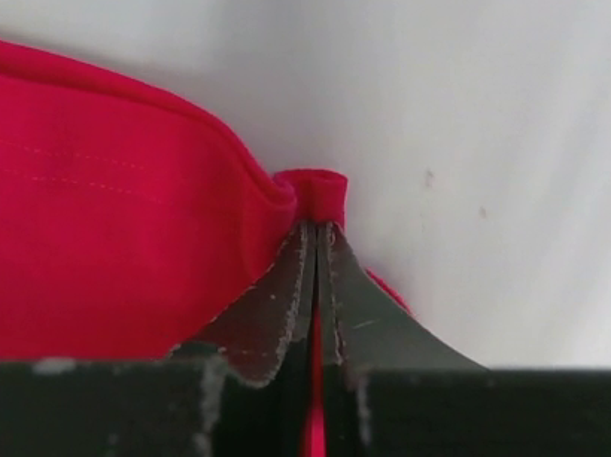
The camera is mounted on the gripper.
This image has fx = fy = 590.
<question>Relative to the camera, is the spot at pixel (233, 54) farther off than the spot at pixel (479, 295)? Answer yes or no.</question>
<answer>no</answer>
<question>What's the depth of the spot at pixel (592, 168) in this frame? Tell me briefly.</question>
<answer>169 mm from the camera.</answer>
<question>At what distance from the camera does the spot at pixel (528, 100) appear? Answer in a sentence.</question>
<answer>Its depth is about 161 mm.</answer>
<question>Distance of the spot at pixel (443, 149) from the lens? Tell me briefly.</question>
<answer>159 mm from the camera.</answer>
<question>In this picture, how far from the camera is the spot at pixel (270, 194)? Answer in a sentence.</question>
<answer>It's about 157 mm away.</answer>
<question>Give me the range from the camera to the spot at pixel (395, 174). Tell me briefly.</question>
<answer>Roughly 158 mm.</answer>
